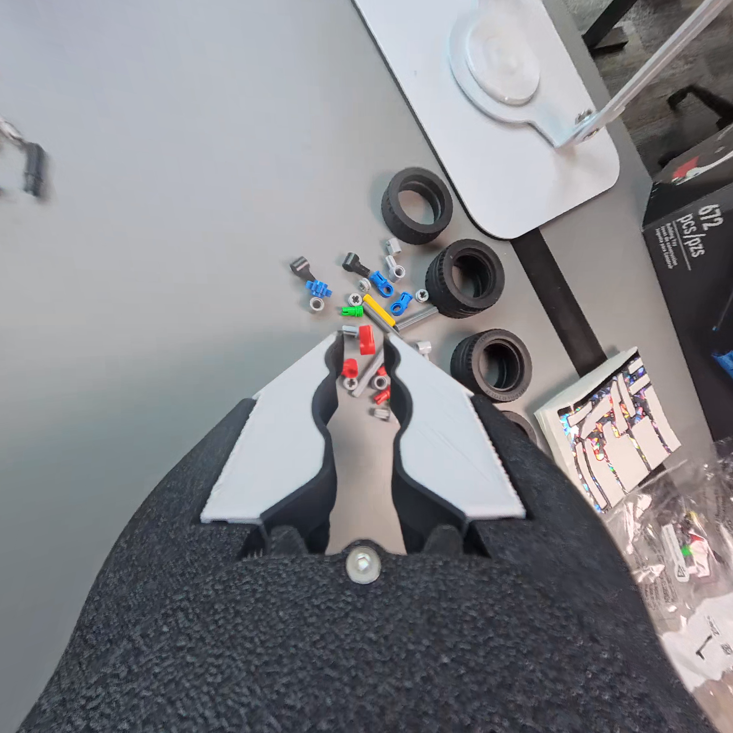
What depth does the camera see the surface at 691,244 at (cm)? 23.3 centimeters
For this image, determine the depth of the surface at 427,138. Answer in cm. 20.6 centimeters
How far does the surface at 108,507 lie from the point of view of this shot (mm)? 133 millimeters
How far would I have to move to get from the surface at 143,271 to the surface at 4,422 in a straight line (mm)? 84 millimeters
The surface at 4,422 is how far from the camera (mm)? 127 millimeters
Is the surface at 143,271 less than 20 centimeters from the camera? yes
